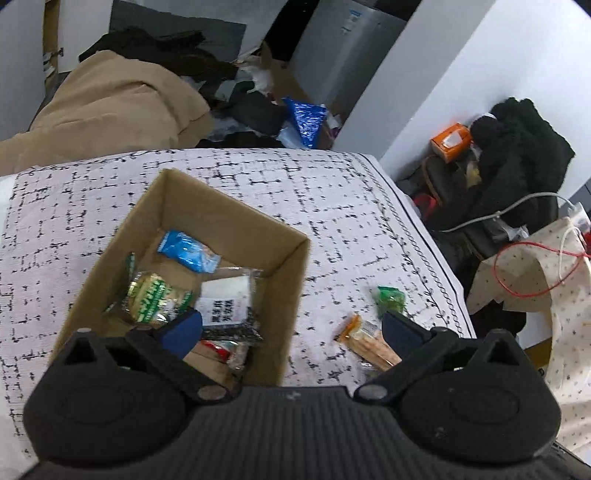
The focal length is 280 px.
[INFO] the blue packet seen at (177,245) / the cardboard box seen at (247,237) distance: 71 millimetres
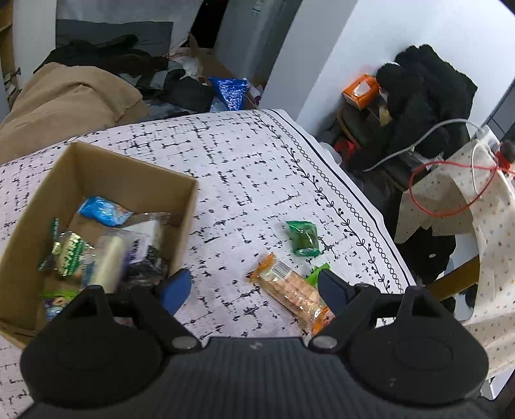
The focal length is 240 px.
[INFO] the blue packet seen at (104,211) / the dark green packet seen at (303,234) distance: 240 millimetres
